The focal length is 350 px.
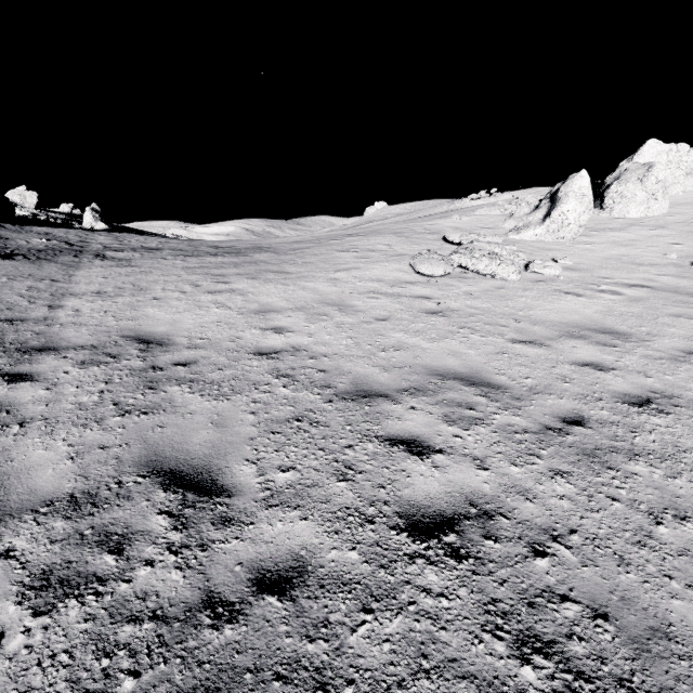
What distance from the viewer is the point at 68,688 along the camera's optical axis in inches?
76.6

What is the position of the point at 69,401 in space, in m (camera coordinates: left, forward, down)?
(3.71, 4.65, 0.73)

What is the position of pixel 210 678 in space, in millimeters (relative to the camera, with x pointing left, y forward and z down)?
(790, 2014, 1929)

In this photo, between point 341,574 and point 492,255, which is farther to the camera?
point 492,255

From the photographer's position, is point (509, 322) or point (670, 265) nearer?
point (509, 322)

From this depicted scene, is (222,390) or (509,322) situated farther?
(509,322)

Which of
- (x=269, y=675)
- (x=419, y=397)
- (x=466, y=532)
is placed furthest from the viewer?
(x=419, y=397)

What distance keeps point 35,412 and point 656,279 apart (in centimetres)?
1458

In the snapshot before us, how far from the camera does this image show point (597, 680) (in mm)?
2084

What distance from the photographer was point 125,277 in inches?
443

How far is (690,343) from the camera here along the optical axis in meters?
6.83

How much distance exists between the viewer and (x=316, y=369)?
568 centimetres

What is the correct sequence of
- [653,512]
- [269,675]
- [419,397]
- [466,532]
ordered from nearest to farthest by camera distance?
[269,675] < [466,532] < [653,512] < [419,397]

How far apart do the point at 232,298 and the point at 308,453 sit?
6242 millimetres

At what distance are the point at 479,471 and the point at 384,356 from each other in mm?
2856

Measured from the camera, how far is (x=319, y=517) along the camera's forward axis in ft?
10.1

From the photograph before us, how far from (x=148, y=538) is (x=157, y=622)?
0.71 metres

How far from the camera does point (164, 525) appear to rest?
2.94 metres

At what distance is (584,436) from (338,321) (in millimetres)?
4888

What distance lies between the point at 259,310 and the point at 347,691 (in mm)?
7162

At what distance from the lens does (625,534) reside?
3068mm

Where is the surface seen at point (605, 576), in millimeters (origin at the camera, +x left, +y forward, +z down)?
(-2028, 2709, 1799)

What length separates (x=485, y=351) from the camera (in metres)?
6.43
